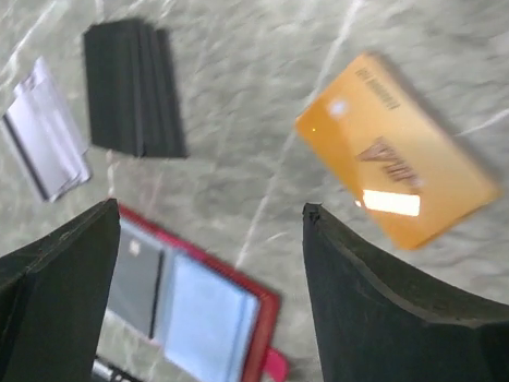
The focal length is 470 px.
### Need to know how long the orange-gold credit card is before moving on.
approx. 87 millimeters

### Set the gripper width for the orange-gold credit card: how wide is it?
approx. 54 millimeters

### Distance from the red card holder seen at column 266, row 361 to the orange-gold credit card seen at column 417, row 181?
approx. 168 millimeters

### Which one is farther, camera-wise: the orange-gold credit card or the red card holder?
the red card holder

